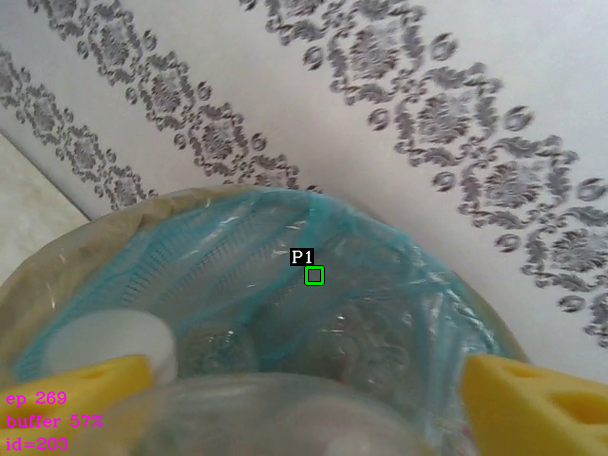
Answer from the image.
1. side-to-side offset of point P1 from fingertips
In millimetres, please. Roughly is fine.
right: 5 millimeters
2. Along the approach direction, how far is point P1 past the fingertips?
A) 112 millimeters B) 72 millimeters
A)
